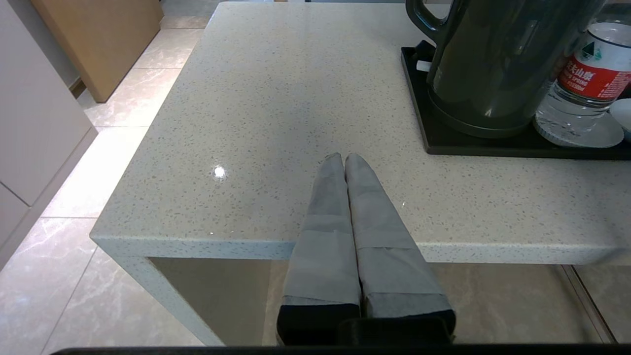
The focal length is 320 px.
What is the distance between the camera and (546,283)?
116.6 cm

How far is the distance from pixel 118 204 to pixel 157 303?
97.6 centimetres

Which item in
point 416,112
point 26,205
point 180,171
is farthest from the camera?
point 26,205

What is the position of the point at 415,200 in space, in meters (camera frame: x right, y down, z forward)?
(0.110, 0.022, 0.346)

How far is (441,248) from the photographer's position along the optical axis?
0.315 m

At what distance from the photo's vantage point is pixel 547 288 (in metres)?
1.153

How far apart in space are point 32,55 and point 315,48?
4.735 feet

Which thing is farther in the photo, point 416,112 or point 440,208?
point 416,112

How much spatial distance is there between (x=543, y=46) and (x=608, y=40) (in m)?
0.071

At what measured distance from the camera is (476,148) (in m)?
0.376

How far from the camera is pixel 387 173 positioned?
0.371m

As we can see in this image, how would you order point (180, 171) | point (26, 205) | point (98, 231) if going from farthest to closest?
point (26, 205), point (180, 171), point (98, 231)

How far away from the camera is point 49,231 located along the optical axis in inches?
53.59

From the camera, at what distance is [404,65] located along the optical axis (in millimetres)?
505

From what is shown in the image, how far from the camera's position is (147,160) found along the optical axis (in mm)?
388

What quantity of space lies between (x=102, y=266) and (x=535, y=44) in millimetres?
1484

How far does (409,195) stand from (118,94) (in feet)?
7.247

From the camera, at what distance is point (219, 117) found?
439 millimetres

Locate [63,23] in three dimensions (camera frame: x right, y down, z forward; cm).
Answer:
(-116.4, -72.9, 148.7)

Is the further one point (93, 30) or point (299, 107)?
point (93, 30)

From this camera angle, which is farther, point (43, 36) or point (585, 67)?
point (43, 36)

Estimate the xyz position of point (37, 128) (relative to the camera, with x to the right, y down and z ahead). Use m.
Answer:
(-1.197, -0.221, 1.385)

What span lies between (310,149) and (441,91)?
18.3cm
